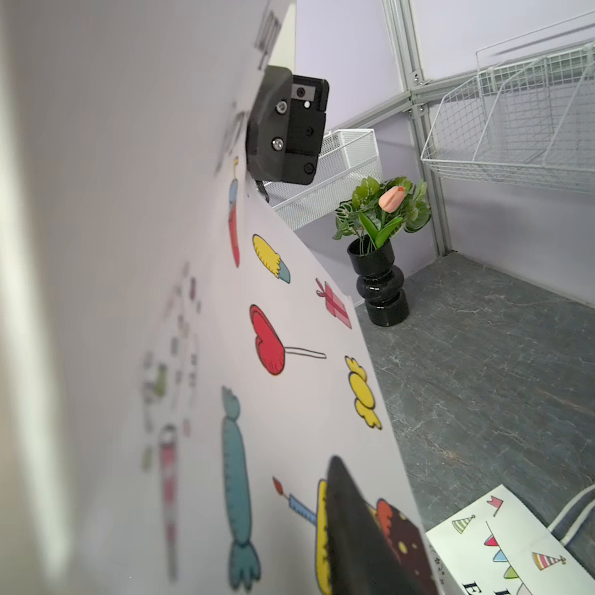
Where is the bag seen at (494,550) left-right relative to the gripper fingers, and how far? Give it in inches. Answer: Right by 9.8 inches.
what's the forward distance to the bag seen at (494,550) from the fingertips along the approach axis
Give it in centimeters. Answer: 15.4 centimeters.
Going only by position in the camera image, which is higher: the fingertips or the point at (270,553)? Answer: The fingertips.
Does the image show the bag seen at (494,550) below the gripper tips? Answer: Yes.
